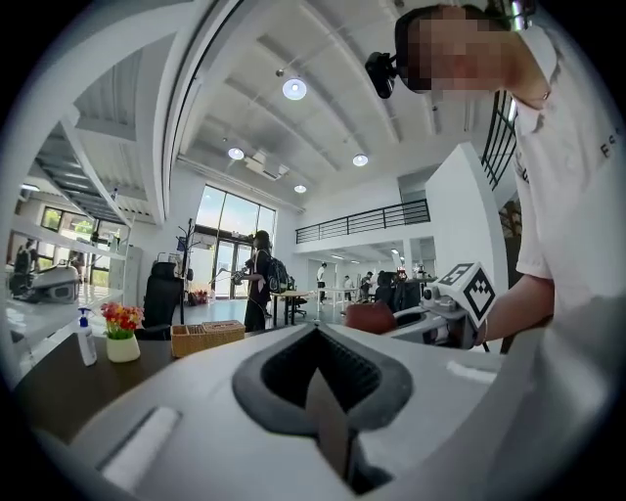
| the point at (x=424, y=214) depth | 409 cm |
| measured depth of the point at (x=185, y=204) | 428 cm |
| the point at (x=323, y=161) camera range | 577 cm |
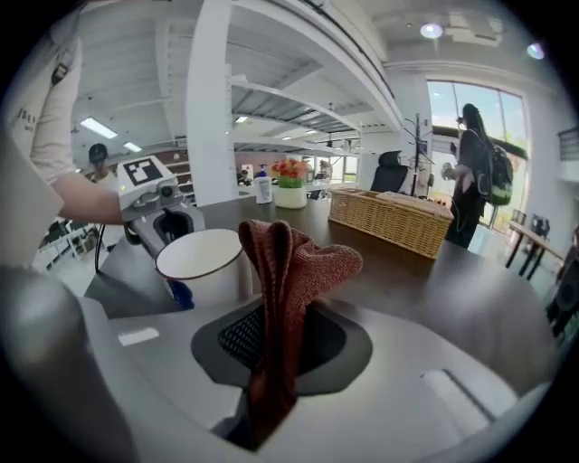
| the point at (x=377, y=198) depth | 29 cm |
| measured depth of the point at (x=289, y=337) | 8 cm |
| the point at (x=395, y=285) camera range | 17 cm |
